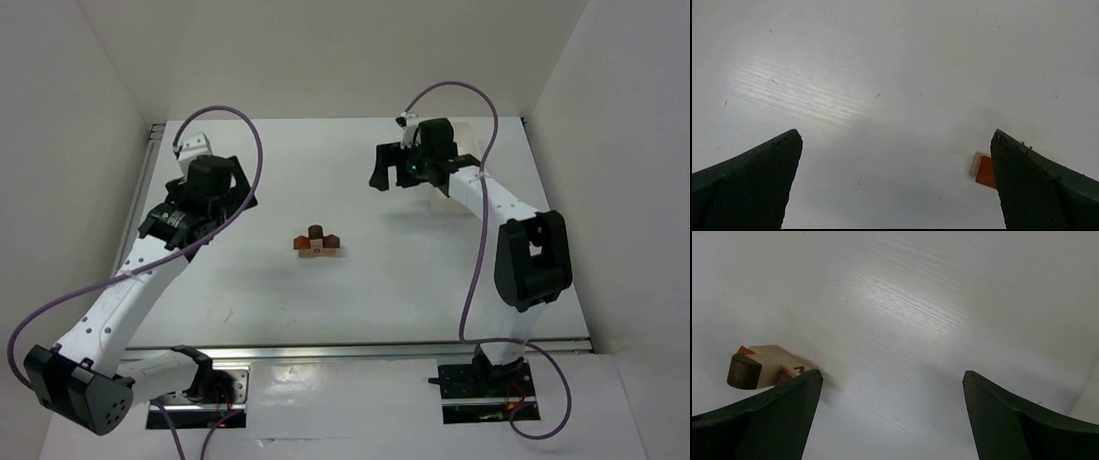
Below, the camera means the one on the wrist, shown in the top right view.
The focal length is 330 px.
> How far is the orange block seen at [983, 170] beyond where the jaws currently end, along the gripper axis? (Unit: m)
0.077
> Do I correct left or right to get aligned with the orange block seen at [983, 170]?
right
